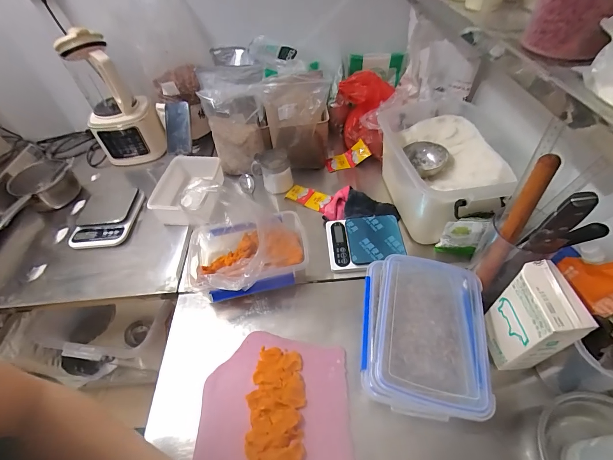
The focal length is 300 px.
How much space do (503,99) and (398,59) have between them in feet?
1.16

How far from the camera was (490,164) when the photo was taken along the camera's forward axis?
0.64m

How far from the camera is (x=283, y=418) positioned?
1.648 feet

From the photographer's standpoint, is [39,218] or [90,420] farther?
[39,218]

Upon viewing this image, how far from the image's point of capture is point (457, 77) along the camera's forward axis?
0.76 m

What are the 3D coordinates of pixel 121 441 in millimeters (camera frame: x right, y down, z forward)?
(-217, 247, 349)

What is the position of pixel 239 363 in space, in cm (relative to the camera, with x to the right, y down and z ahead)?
(-12.7, 25.6, 57.0)

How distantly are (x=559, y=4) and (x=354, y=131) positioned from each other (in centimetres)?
63.1

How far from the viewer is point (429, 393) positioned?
0.44m

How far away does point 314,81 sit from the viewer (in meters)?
0.79

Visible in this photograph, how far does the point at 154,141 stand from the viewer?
3.228 ft

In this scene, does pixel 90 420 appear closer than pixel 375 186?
Yes

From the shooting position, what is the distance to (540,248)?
0.45m

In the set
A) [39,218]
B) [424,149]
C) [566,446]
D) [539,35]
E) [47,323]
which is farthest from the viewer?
[47,323]

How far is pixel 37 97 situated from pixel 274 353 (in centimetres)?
122.6

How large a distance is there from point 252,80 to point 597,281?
2.966 ft

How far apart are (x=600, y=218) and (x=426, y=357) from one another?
316 millimetres

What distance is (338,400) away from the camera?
52.6cm

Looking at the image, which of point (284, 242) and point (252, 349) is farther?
point (284, 242)

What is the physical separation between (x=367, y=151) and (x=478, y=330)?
0.58 metres

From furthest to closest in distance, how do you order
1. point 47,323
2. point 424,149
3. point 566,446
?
1. point 47,323
2. point 424,149
3. point 566,446

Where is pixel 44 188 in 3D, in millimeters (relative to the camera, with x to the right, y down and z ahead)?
(-758, -121, 864)

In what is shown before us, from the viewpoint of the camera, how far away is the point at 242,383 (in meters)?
0.56
